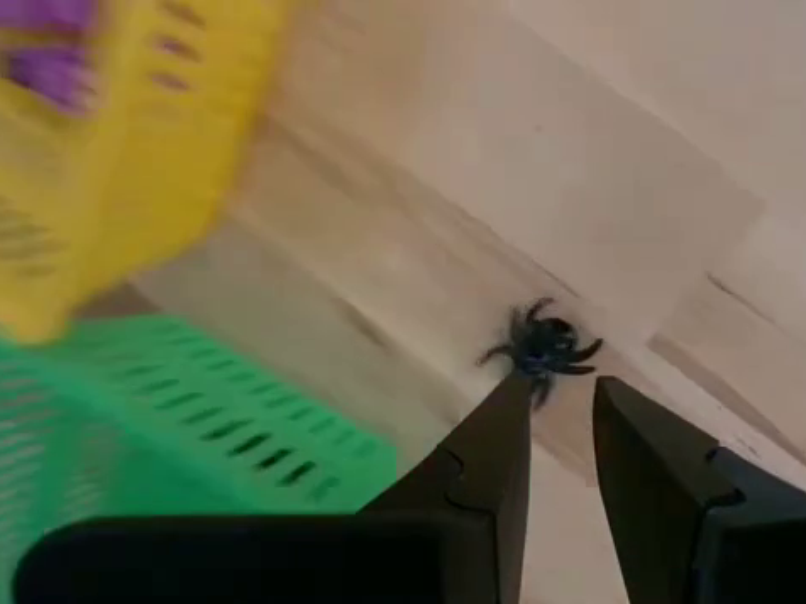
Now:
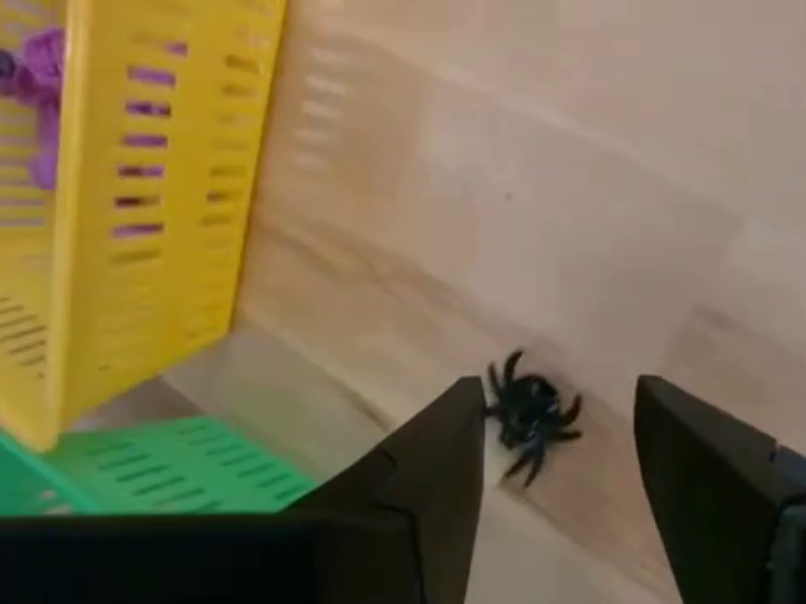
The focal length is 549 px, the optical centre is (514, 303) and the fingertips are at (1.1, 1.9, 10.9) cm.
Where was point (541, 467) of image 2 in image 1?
[547, 398]
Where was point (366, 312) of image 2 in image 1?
[377, 230]
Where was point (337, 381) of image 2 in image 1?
[337, 297]
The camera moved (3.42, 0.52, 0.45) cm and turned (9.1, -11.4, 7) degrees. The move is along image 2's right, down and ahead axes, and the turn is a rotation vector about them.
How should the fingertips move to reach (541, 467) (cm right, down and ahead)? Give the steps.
Same point in image 1: (547, 398)
Lens distortion: small
Corrected for the turn = (547, 398) rotated by (-9.1, 11.4, -7) degrees = (681, 484)
Shift in x = 681 − 541 = 140 px
Pixels from centre = 681 − 514 = 167 px
Depth = (focal length × move right − pixels from centre × move ahead) ÷ shift = (549 × 3.42 − 167 × 0.45) ÷ 140 = (1877.58 − 75.15) ÷ 140 = 1802.43 ÷ 140 = 12.9 cm
Right of the camera = (x − centre x) × depth ÷ focal length = (541 − 514) × 12.9 ÷ 549 = 0.6 cm
Down from the camera = (y − centre y) × depth ÷ focal length = (467 − 303) × 12.9 ÷ 549 = 3.9 cm
From the fingertips = (right, down, depth) − fingertips = (0.6, 3.9, 12.9) − (1.1, 1.9, 10.9) = (-0.5, 2.0, 2.0) cm
If I closed now, would that point be between the fingertips? no
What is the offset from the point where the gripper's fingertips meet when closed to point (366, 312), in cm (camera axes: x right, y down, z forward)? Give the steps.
Same point in image 1: (377, 230)
Lens distortion: small
Corrected for the turn = (377, 230) rotated by (-9.1, 11.4, -7) degrees = (487, 329)
Shift in x = 487 − 366 = 121 px
Pixels from centre = 487 − 514 = -27 px
Depth = (focal length × move right − pixels from centre × move ahead) ÷ shift = (549 × 3.42 − (-27) × 0.45) ÷ 121 = (1877.58 − (-12.15)) ÷ 121 = 1889.73 ÷ 121 = 15.6 cm
Right of the camera = (x − centre x) × depth ÷ focal length = (366 − 514) × 15.6 ÷ 549 = -4.2 cm
Down from the camera = (y − centre y) × depth ÷ focal length = (312 − 303) × 15.6 ÷ 549 = 0.3 cm
From the fingertips = (right, down, depth) − fingertips = (-4.2, 0.3, 15.6) − (1.1, 1.9, 10.9) = (-5.3, -1.6, 4.7) cm
If I closed now, would that point be between the fingertips? no
